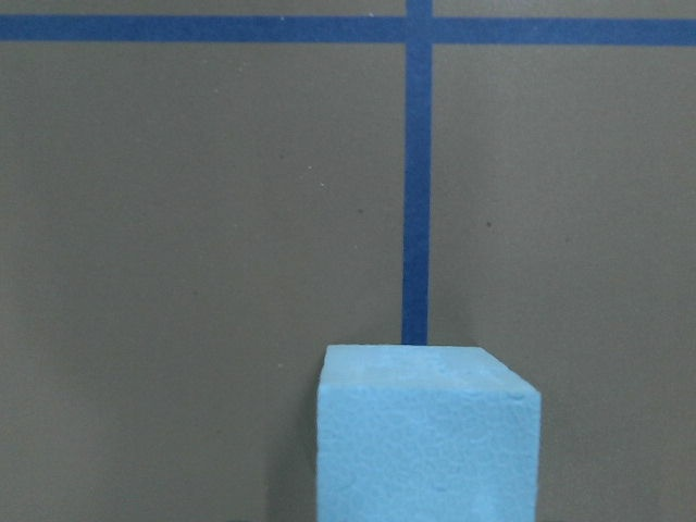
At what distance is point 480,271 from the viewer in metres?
0.211

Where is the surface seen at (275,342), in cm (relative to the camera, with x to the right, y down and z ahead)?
(-3.1, 3.5, 21.4)

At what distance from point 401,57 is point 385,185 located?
54 mm

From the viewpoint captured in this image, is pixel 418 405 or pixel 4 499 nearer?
pixel 418 405

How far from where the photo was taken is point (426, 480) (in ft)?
0.484

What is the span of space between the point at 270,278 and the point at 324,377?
0.069 m

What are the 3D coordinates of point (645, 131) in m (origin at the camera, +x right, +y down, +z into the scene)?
(0.124, -0.053, 0.208)

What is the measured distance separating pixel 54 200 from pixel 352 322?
0.139 m

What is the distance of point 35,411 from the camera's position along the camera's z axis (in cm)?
21.8

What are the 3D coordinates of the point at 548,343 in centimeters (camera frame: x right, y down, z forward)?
(8.4, 3.5, 21.1)

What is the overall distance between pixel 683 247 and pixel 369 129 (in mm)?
140

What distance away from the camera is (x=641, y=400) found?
0.210 m

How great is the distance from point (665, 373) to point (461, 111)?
0.139 m

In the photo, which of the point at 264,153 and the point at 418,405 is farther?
the point at 264,153

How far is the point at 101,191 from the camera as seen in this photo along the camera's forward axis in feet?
0.708

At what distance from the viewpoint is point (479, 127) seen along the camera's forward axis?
0.691ft

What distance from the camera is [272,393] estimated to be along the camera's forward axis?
0.704ft

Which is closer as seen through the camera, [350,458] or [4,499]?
[350,458]

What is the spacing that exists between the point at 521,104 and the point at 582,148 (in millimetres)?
31

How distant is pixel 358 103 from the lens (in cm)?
21.2

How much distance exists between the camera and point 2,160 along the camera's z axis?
217 mm
